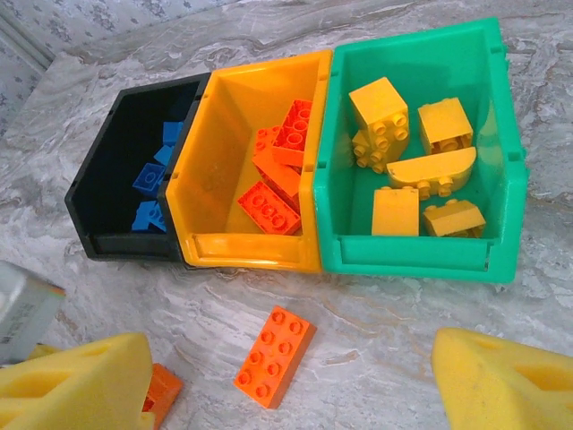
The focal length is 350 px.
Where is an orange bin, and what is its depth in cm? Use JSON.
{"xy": [247, 98], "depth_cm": 34.6}
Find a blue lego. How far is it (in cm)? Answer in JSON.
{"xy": [148, 183], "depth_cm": 38.0}
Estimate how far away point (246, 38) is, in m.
0.49
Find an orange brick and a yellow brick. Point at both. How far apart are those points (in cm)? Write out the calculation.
Orange brick: at (265, 375), depth ≈ 24.3 cm
Yellow brick: at (397, 206), depth ≈ 25.2 cm
Gap in the image plane ≈ 15.1 cm
Depth gap = 25.2 − 24.3 = 0.9 cm
Total distance = √(gap in the image plane² + depth gap²) = √(15.1² + 0.9²) = 15.1 cm
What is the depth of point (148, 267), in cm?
35.3
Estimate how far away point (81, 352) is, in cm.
7.8
